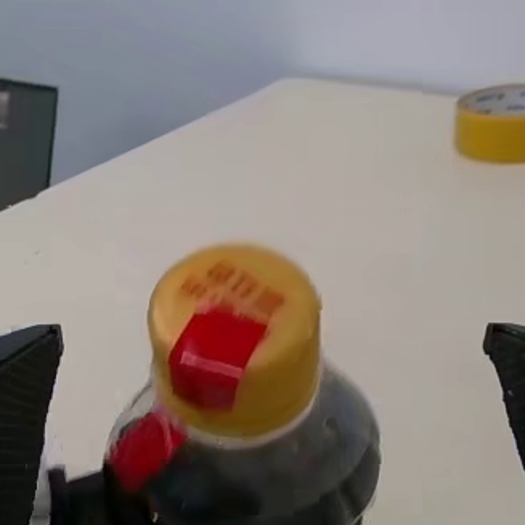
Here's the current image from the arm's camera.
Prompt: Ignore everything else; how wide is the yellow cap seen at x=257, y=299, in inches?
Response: 1.1 in.

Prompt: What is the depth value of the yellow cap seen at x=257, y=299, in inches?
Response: 4.2 in.

